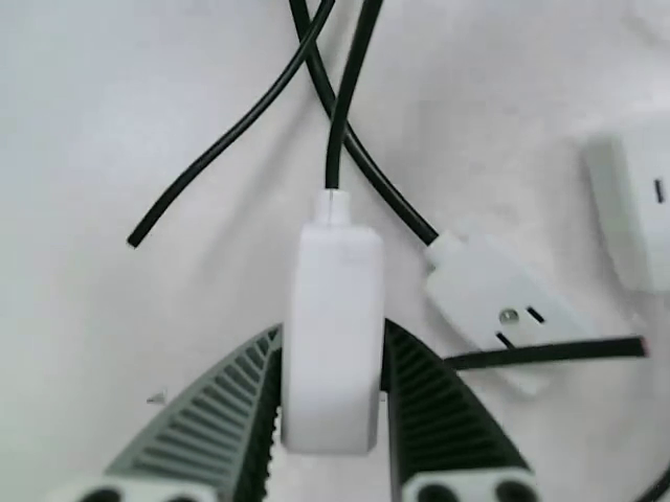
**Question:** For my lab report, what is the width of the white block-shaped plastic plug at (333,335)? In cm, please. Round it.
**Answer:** About 2 centimetres.

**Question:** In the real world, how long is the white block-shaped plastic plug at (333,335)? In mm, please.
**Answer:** Roughly 58 millimetres.

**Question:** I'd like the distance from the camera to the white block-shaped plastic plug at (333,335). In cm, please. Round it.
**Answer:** Roughly 10 centimetres from the viewpoint.

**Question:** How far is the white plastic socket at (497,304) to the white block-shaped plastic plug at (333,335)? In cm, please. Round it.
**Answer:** Roughly 5 centimetres in a straight line.

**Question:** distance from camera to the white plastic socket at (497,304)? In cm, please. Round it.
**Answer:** Roughly 12 centimetres from the viewpoint.

